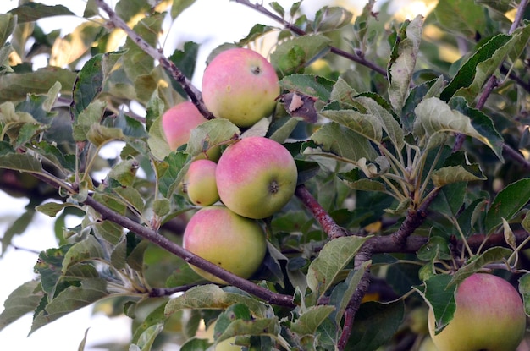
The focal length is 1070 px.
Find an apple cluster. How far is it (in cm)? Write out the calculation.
Location: (236, 167)
Edges: (223, 282), (236, 48)
Apparent size = √((236 − 223)² + (282 − 48)²) = 234 px
Real size ≈ 20.4 cm
Depth = focal length × real size ÷ apparent size = 1070 × 20.4 ÷ 234 = 93.3 cm
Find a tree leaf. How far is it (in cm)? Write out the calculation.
Location: (213, 300)
Edges: (170, 299), (266, 305)
Apparent size = √((266 − 170)² + (305 − 299)²) = 96 px
Real size ≈ 7.2 cm
Depth = focal length × real size ÷ apparent size = 1070 × 7.2 ÷ 96 = 80.2 cm
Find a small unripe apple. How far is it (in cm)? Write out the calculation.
Location: (225, 241)
Edges: (188, 223), (262, 259)
Apparent size = √((262 − 188)² + (259 − 223)²) = 82 px
Real size ≈ 7.1 cm
Depth = focal length × real size ÷ apparent size = 1070 × 7.1 ÷ 82 = 92.6 cm
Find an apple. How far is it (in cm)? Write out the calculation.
Location: (256, 177)
Edges: (234, 211), (278, 143)
Apparent size = √((278 − 234)² + (211 − 143)²) = 81 px
Real size ≈ 6.9 cm
Depth = focal length × real size ÷ apparent size = 1070 × 6.9 ÷ 81 = 91.1 cm
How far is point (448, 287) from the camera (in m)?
0.787
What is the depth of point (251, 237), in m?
0.924
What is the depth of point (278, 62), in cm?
100.0
